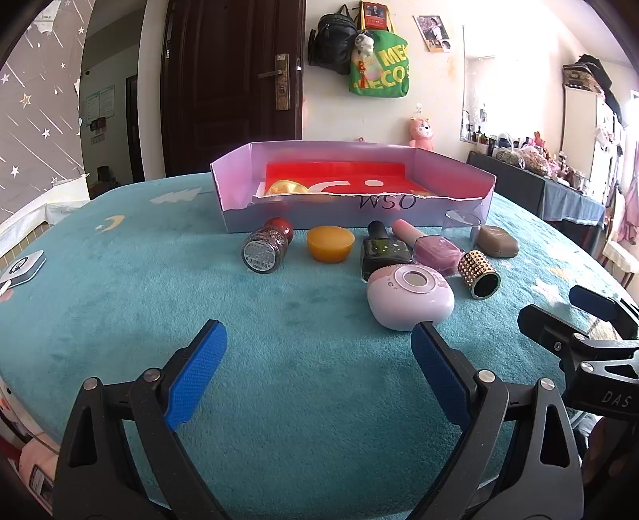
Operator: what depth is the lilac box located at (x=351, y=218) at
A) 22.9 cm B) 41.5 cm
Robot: A) 22.9 cm
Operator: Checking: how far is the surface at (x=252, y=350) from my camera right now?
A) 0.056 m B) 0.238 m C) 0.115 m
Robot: C) 0.115 m
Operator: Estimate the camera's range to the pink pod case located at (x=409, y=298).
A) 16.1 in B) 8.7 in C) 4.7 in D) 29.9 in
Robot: C) 4.7 in
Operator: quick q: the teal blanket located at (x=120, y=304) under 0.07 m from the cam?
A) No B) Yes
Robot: A) No
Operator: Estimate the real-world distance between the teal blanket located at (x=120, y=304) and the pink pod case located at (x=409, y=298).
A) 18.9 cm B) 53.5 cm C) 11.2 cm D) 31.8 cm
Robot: A) 18.9 cm
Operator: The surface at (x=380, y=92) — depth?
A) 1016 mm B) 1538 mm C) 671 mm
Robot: A) 1016 mm
